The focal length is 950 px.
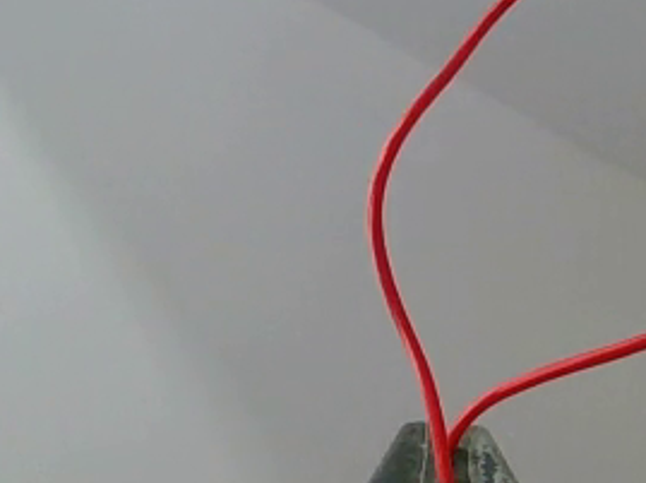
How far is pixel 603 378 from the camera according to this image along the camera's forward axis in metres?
0.970

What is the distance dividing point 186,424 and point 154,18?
0.400 meters

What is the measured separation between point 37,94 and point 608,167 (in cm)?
60.5

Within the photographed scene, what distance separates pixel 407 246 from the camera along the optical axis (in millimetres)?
963

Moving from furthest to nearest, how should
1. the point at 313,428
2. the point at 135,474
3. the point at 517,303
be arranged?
the point at 517,303, the point at 313,428, the point at 135,474

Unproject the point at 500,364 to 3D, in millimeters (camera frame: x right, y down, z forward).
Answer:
(181, 124, 943)

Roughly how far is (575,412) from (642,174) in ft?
0.986

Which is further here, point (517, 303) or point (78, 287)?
point (517, 303)

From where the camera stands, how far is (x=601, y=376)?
971 millimetres

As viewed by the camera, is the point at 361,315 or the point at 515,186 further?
the point at 515,186

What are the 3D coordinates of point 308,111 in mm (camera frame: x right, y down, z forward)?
(-11, -129, 986)

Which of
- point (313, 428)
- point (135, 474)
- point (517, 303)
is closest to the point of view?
point (135, 474)

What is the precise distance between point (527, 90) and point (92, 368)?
0.536 m

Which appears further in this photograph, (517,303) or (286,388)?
(517,303)

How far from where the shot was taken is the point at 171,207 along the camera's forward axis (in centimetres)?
91.0

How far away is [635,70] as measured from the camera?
939 millimetres

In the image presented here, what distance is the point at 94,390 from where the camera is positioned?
83.2 cm

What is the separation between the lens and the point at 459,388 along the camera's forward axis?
92.2 centimetres

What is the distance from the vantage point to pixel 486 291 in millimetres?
968

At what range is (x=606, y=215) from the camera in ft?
3.425

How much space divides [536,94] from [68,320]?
53.8 centimetres

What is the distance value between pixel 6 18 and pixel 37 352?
31.6 cm

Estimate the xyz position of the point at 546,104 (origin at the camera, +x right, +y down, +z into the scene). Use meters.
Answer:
(0.247, -0.151, 1.037)
